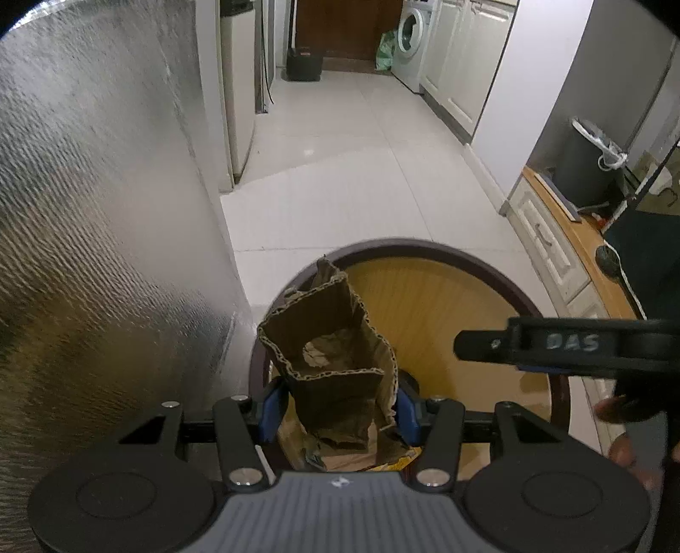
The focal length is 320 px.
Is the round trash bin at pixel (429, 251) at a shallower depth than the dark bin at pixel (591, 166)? yes
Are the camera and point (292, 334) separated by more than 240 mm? no
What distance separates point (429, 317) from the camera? roughly 343 mm
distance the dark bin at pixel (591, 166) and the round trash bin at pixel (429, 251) roughly 975 mm
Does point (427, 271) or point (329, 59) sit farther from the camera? point (329, 59)
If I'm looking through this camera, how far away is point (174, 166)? roughly 218 mm
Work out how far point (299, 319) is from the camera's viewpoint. roughly 141 mm
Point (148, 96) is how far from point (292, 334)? roughly 198 mm
